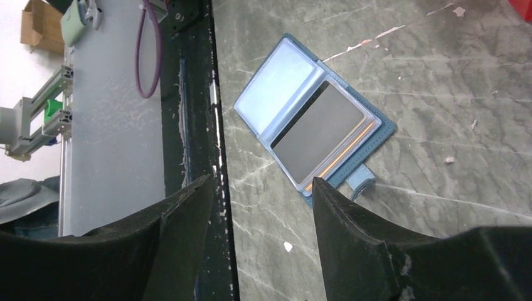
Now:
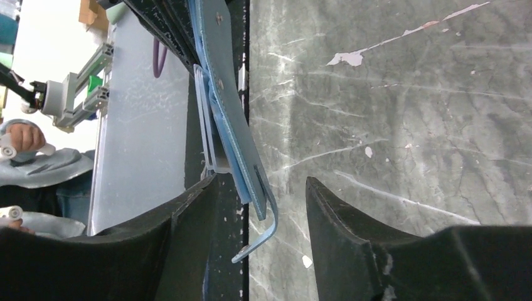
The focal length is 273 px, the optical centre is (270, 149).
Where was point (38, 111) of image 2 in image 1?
out of view
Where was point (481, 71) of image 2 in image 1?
[405, 77]
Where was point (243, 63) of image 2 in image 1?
[213, 79]
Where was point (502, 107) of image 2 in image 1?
[421, 103]
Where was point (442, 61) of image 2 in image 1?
[377, 70]
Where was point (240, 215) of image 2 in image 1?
[223, 216]
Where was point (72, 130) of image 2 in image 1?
[28, 158]
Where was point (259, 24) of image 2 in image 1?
[225, 44]
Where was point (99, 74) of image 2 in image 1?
[57, 98]
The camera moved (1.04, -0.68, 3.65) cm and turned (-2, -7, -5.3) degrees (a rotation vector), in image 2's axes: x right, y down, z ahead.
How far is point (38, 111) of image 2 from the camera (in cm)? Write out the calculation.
Same point in image 1: out of view, so can't triangulate
Depth ≈ 85.8 cm
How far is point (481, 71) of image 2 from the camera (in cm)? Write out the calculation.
Same point in image 1: (405, 77)
Lens distortion: small
With the camera's turn undone = (405, 77) rotated by (2, 7, 5.3) degrees = (458, 76)
Shift in x = 458 - 481 = -23 px
Pixels from centre = 458 - 270 = 188 px
Depth = (focal length × move right - pixels from centre × move ahead) / shift = (273 × 1.04 - 188 × 3.65) / (-23) = (283.92 - 686.2) / (-23) = -402.28 / (-23) = 17.5 cm
